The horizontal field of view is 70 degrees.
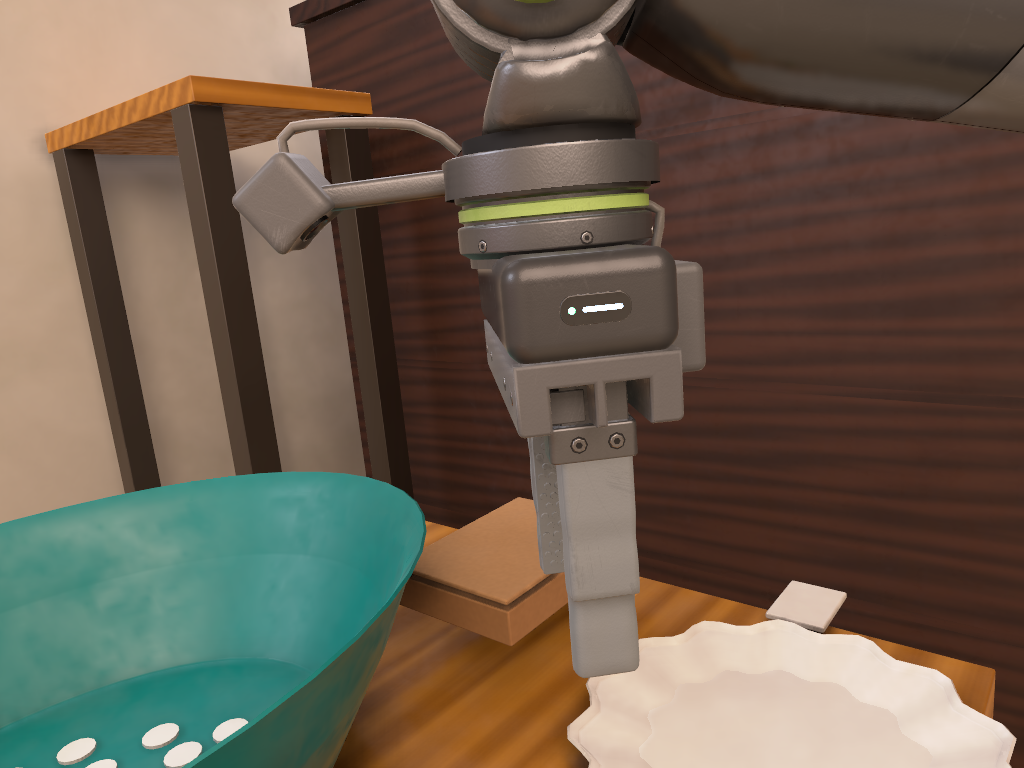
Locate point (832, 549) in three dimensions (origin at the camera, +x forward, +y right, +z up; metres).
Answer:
(1.181, 0.519, -0.268)

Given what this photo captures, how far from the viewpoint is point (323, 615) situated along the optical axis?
2.037 ft

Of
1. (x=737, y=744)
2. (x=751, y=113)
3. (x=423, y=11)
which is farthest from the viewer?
(x=423, y=11)

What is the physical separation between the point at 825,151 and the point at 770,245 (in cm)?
15.4

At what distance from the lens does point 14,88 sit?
152.2 centimetres

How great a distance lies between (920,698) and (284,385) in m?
1.826

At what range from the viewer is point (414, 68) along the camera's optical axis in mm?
1515

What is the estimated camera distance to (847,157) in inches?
41.02

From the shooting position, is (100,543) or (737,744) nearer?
(737,744)

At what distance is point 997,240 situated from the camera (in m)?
0.952

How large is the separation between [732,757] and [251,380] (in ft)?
3.418

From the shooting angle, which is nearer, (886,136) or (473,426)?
(886,136)

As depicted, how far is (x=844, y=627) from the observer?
1198mm

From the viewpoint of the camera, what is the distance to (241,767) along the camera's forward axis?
0.338 meters

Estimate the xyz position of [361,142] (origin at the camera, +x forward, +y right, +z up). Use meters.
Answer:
(1.444, -0.298, 0.478)

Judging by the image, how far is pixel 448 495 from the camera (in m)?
1.742

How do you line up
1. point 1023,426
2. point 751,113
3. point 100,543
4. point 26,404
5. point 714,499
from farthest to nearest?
point 26,404
point 714,499
point 751,113
point 1023,426
point 100,543

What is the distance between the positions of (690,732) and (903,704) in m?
0.152

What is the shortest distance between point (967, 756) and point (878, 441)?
2.333ft

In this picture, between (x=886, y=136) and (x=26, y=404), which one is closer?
(x=886, y=136)

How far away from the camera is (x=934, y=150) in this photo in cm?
97.4

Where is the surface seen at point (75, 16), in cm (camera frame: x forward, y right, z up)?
(160.1, -95.7, 80.6)

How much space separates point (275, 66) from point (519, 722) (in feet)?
6.334
